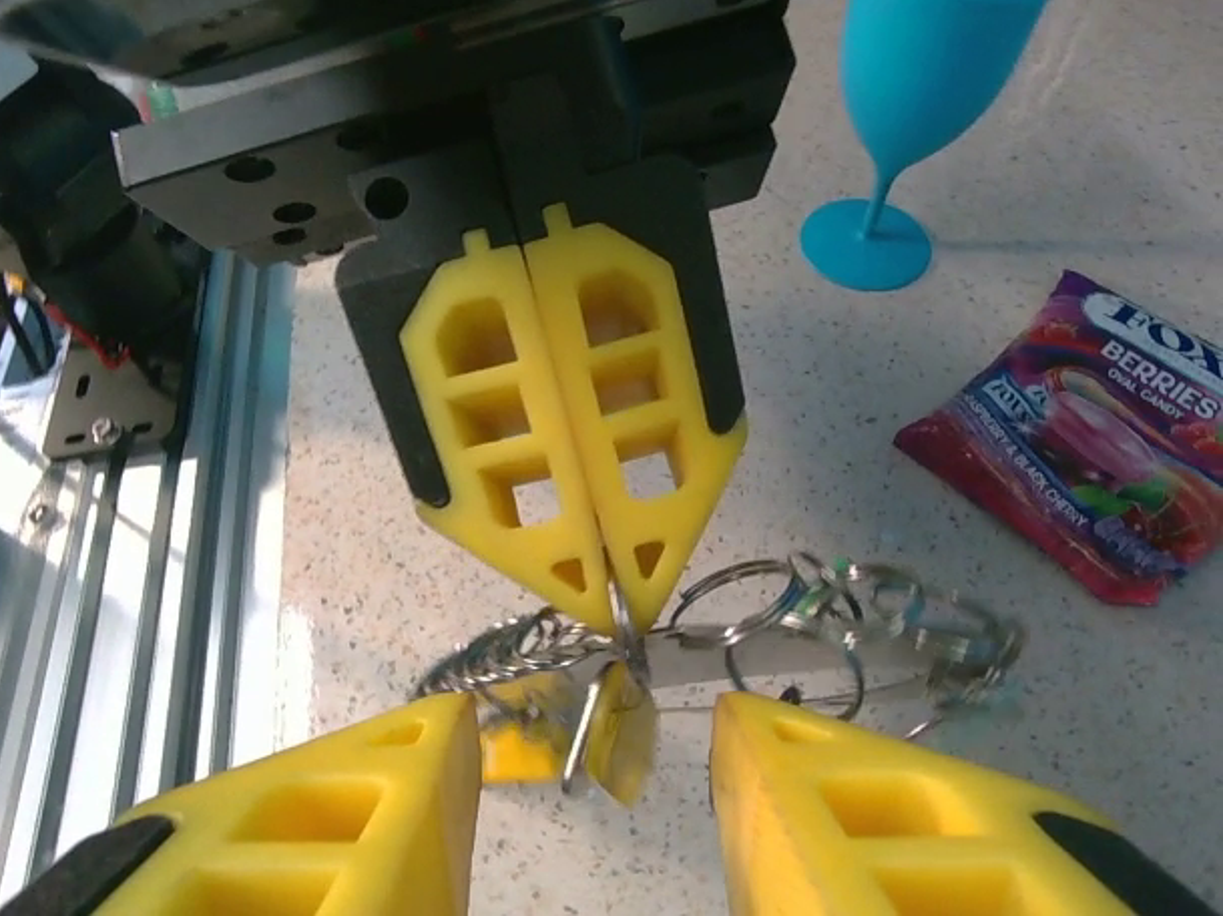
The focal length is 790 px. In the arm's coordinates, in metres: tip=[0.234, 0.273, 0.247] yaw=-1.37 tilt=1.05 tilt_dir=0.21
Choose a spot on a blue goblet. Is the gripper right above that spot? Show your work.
Blue goblet: at (922, 73)
Where the gripper would land: (613, 888)
Gap right in the image ≈ 0.140 m
Gap up in the image ≈ 0.291 m
Image right, in the arm's axes = (cos(yaw), sin(yaw)) = (cos(-1.37), sin(-1.37)) = (0.199, -0.980)
Image up, in the arm's axes = (-sin(yaw), cos(yaw)) = (0.980, 0.199)
Move = gap right · image right + gap up · image up = 0.140 · (0.199, -0.980) + 0.291 · (0.980, 0.199) = (0.313, -0.079) m
New position = tip + move = (0.234, 0.273) + (0.313, -0.079) = (0.547, 0.194) m
Length of the move = √(0.313² + (-0.079)²) = 0.323 m
Lined up (within 0.02 m)? 0.323 ≥ 0.02, so no
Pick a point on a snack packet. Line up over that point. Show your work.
Snack packet: at (1103, 434)
Where the gripper would land: (613, 888)
Gap right in the image ≈ 0.225 m
Gap up in the image ≈ 0.174 m
Image right, in the arm's axes = (cos(yaw), sin(yaw)) = (cos(-1.37), sin(-1.37)) = (0.199, -0.980)
Image up, in the arm's axes = (-sin(yaw), cos(yaw)) = (0.980, 0.199)
Move = gap right · image right + gap up · image up = 0.225 · (0.199, -0.980) + 0.174 · (0.980, 0.199) = (0.215, -0.186) m
New position = tip + move = (0.234, 0.273) + (0.215, -0.186) = (0.449, 0.087) m
Length of the move = √(0.215² + (-0.186)²) = 0.284 m
Lined up already (within 0.02 m)? 0.284 ≥ 0.02, so no
